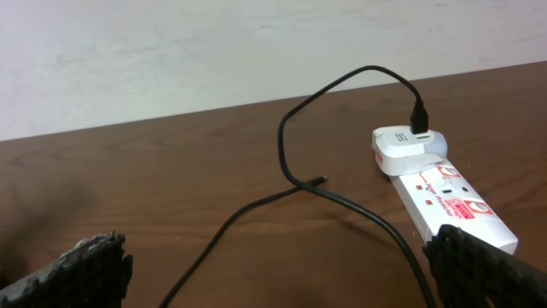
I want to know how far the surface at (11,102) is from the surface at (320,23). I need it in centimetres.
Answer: 63.3
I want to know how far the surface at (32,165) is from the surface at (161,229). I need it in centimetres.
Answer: 36.6
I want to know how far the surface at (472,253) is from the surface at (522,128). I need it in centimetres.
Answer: 43.8
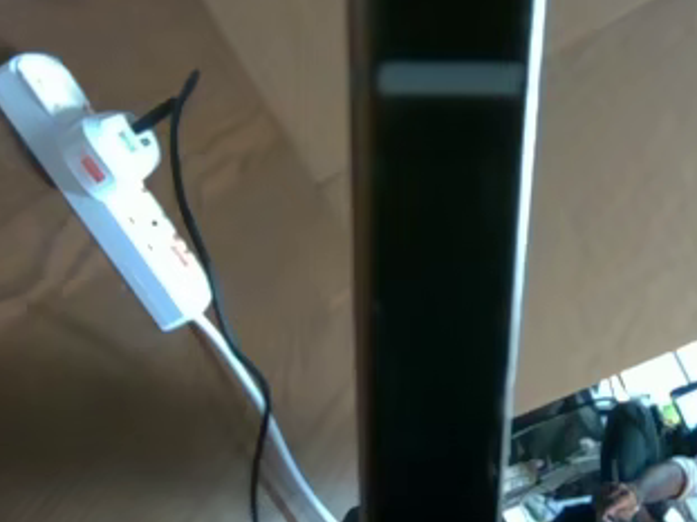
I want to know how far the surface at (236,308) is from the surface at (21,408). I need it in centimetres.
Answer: 25.7
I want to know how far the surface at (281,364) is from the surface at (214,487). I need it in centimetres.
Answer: 17.3
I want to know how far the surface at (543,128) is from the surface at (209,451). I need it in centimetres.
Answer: 55.3
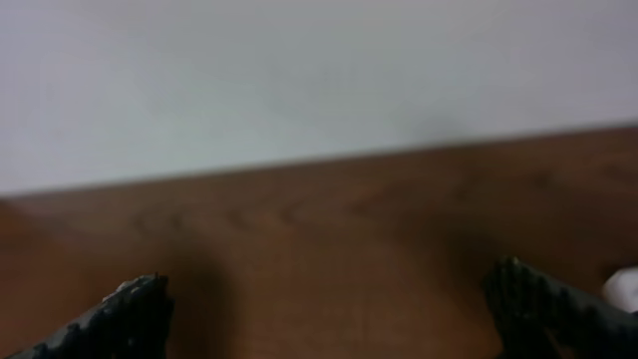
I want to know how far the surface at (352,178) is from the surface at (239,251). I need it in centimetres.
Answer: 19.5
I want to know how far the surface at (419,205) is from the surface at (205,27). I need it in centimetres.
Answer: 34.5
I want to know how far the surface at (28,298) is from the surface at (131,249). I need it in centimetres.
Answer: 18.2
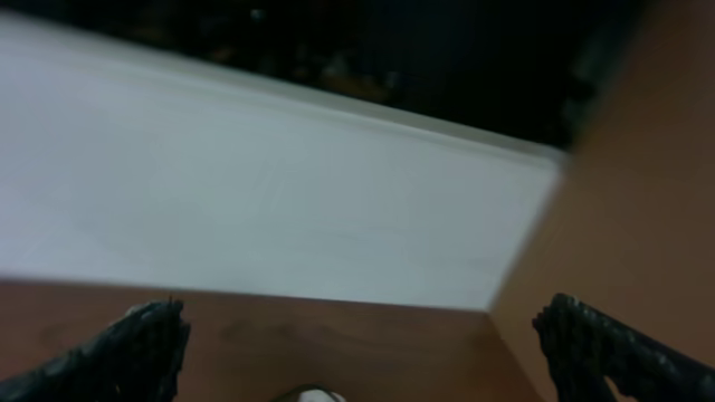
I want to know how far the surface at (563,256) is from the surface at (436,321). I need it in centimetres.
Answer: 27.2
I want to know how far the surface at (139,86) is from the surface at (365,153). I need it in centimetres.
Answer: 32.6
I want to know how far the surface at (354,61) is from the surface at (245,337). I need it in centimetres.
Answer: 46.6
